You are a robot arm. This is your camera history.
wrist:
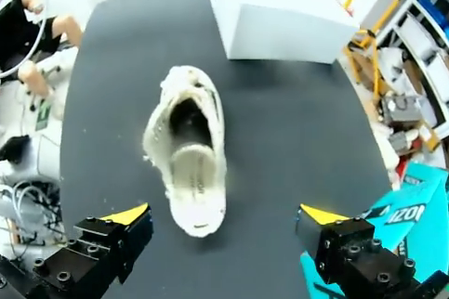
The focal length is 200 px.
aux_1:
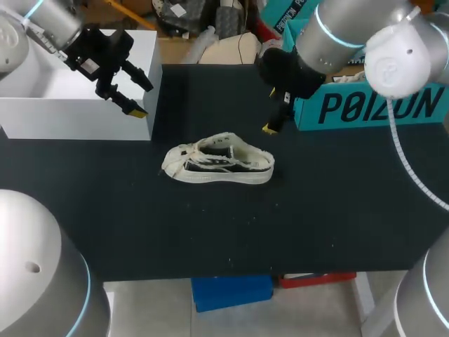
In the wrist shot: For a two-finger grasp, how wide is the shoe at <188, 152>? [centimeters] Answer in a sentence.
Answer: A gripper closing on the shoe at <188, 152> needs an opening of about 8.9 centimetres.
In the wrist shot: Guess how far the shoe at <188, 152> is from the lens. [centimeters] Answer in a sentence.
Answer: As far as I can tell, the shoe at <188, 152> is 23.2 centimetres from the camera.
